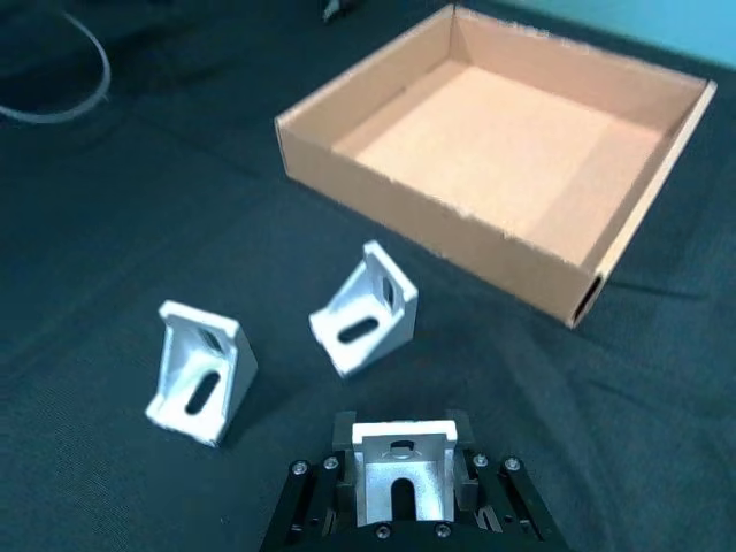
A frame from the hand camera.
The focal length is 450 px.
* **the surface at column 435, row 361 camera range (inches):** 8.6
* **depth at the surface at column 642, row 28 (inches):** 16.2
* **the surface at column 487, row 228 z-depth (inches):** 8.6
* **the surface at column 377, row 192 camera distance (inches):** 9.9
* **straight-line distance the surface at column 635, row 484 to the surface at column 435, row 361 (inches):** 3.7
* **distance camera to the surface at column 361, row 190 (inches):** 10.3
